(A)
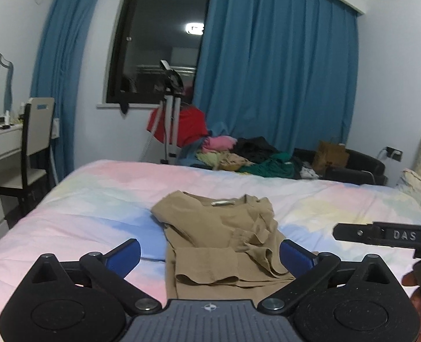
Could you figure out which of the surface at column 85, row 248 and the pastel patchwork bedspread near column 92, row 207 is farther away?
pastel patchwork bedspread near column 92, row 207
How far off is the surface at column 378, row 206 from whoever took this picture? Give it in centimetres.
69.6
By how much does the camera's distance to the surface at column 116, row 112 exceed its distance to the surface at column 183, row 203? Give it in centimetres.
126.2
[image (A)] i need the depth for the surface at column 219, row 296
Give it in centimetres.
26.1
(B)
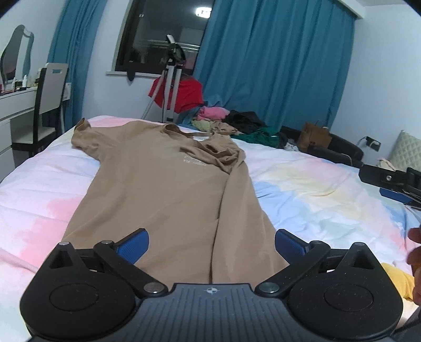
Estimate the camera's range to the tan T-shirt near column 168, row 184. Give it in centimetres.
39.7
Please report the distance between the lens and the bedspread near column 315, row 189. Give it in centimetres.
58.9
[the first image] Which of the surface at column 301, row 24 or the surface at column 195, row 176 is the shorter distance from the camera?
surface at column 195, row 176
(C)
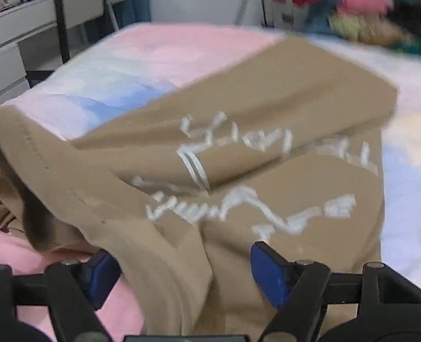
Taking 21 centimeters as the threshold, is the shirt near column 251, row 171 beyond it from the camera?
Yes
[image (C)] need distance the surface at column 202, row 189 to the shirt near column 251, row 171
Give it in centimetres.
4.9
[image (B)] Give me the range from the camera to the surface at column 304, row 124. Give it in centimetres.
190.3
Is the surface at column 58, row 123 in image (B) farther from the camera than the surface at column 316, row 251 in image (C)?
Yes
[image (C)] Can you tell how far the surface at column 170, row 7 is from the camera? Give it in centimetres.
179.3
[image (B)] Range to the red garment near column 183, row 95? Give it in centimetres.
134.1
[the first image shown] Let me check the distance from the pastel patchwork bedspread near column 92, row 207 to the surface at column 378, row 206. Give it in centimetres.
100.8
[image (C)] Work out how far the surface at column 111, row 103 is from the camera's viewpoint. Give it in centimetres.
46.9
